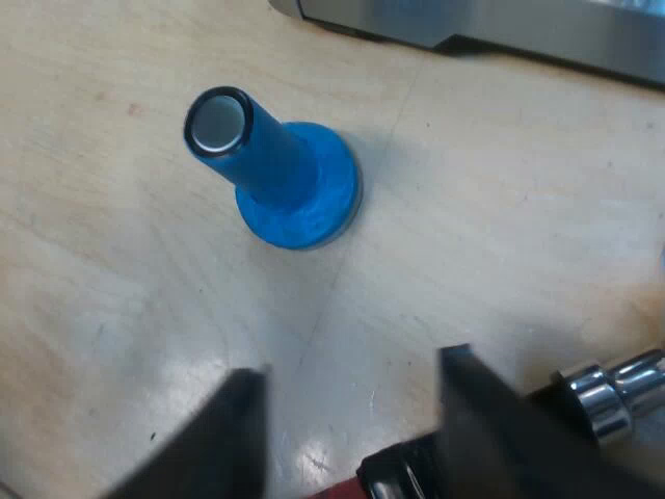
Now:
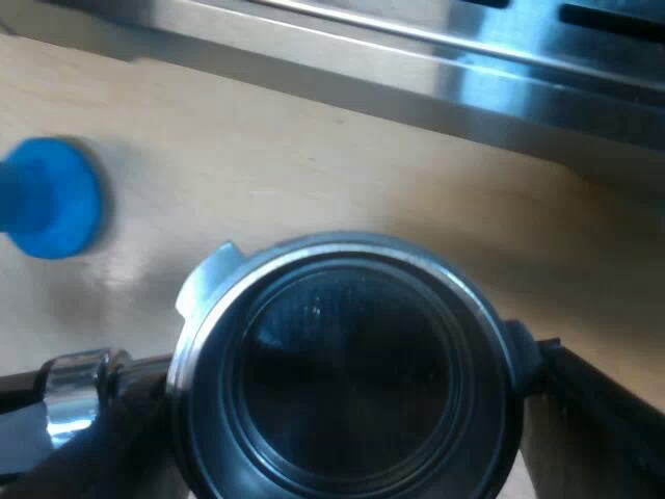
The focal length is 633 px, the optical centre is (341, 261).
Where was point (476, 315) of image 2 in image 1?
out of view
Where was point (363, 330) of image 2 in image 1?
out of view
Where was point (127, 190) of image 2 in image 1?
[382, 186]
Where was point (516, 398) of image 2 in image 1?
out of view
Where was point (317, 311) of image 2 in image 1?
out of view
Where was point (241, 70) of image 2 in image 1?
[590, 32]
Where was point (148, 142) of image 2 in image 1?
[414, 138]
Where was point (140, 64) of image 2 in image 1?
[418, 61]
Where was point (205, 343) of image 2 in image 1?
out of view
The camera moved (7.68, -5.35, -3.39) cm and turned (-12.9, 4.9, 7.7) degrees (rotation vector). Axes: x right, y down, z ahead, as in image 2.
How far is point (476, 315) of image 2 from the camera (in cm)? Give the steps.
Match in image 1: out of view, so can't triangulate
Depth by eye: about 10.7 cm
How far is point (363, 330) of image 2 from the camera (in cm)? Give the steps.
Match in image 1: out of view, so can't triangulate
Depth by eye: about 12.0 cm
